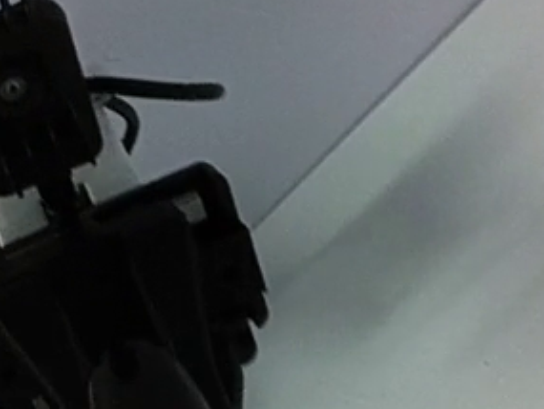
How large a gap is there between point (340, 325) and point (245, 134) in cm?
19.6

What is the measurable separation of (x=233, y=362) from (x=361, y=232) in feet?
1.163

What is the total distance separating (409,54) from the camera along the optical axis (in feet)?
2.000

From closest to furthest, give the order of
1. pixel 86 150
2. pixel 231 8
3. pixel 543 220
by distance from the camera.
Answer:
pixel 86 150 → pixel 543 220 → pixel 231 8

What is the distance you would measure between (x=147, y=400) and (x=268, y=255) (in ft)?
1.668

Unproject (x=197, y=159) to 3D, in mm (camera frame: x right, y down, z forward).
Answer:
(-68, -41, 598)

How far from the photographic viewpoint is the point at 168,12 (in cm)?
51.3

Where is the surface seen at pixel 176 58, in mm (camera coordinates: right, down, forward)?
(-80, -122, 538)

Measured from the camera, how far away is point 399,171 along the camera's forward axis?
0.561m

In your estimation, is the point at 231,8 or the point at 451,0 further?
the point at 451,0

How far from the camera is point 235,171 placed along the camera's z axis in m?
0.621

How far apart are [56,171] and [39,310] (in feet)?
0.128

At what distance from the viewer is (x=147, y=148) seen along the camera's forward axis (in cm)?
57.6

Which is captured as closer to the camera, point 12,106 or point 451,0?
point 12,106

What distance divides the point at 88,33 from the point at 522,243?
0.368 meters

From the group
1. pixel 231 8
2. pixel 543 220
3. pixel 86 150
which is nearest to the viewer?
pixel 86 150

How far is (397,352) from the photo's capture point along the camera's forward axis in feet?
1.556

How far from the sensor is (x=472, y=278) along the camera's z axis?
46.0 cm

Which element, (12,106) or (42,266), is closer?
(12,106)

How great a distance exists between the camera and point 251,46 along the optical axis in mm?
555

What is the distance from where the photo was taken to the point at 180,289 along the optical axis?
17.6cm

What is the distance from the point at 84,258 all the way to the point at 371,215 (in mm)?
399

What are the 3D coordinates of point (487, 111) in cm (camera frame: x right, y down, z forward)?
(18.0, -7.8, 52.6)
